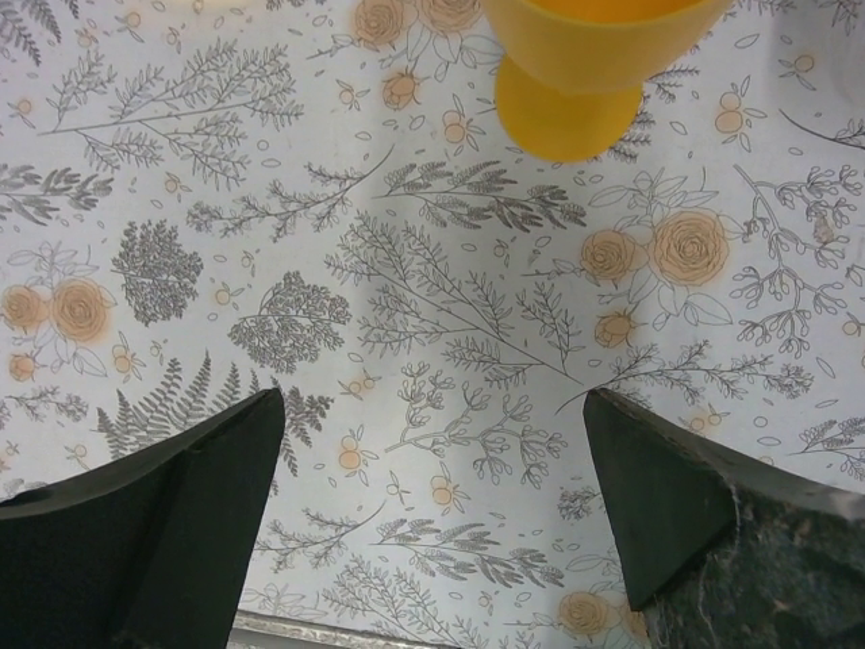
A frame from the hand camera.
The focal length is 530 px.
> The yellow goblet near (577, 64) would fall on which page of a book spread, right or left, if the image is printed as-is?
right
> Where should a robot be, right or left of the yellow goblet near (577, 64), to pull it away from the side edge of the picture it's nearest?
left
